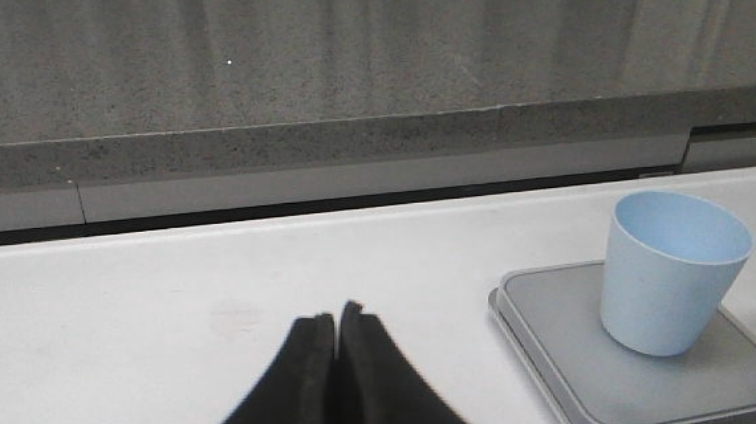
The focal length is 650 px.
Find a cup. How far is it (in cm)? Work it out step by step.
Location: (681, 282)
Endpoints: (616, 340), (701, 199)
Span in the image = sqrt((701 - 616)^2 + (340 - 199)^2) = 165 px
Actual span: about 10.0 cm
Depth = focal length * actual span / span in the image = 650 * 10.0 / 165 = 39.4 cm
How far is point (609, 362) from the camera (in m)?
0.405
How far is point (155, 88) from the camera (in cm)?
61.5
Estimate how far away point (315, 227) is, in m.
0.592
